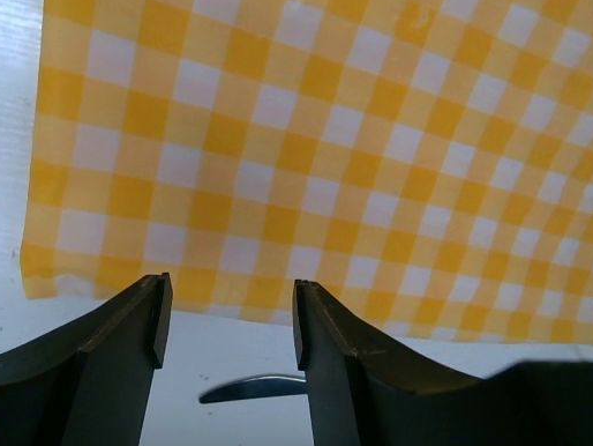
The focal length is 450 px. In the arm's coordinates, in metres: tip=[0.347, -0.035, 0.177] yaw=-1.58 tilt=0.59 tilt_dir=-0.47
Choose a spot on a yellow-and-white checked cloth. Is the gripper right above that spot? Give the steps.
Yellow-and-white checked cloth: at (387, 128)
Where the gripper would land: (169, 179)
Error right in the image ≈ 0.155 m
Error up in the image ≈ 0.027 m
Image right, in the arm's axes = (cos(yaw), sin(yaw)) = (cos(-1.58), sin(-1.58)) = (-0.009, -1.000)
Image up, in the arm's axes = (-sin(yaw), cos(yaw)) = (1.000, -0.009)
Move = error right * image right + error up * image up = 0.155 * (-0.009, -1.000) + 0.027 * (1.000, -0.009) = (0.026, -0.155) m
New position = tip + move = (0.347, -0.035) + (0.026, -0.155) = (0.373, -0.190) m
Distance to move = sqrt(0.026^2 + (-0.155)^2) = 0.157 m
Lined up (within 0.02 m)? 0.157 >= 0.02, so no
